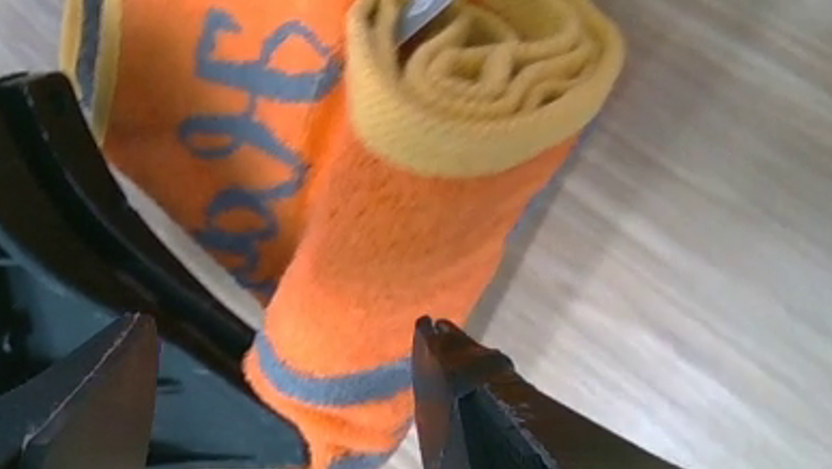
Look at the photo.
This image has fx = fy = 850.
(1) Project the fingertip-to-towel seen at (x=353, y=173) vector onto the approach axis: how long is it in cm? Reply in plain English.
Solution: About 3.0 centimeters, forward only.
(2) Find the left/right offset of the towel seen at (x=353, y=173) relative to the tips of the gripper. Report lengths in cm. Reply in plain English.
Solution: About 1.3 centimeters right, I think.
